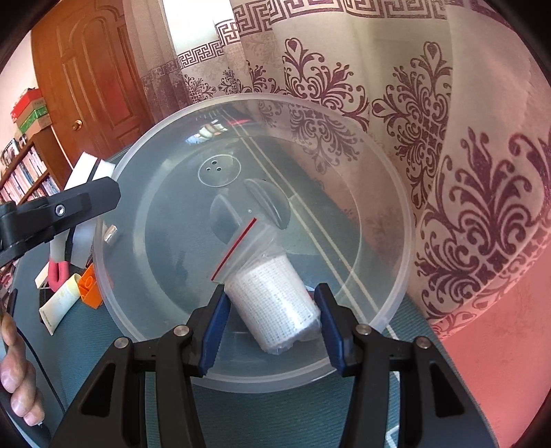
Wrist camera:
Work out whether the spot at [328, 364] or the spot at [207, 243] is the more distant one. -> spot at [207, 243]
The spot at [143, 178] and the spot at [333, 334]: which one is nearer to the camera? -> spot at [333, 334]
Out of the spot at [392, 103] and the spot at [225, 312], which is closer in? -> spot at [225, 312]
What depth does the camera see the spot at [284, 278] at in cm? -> 9.5
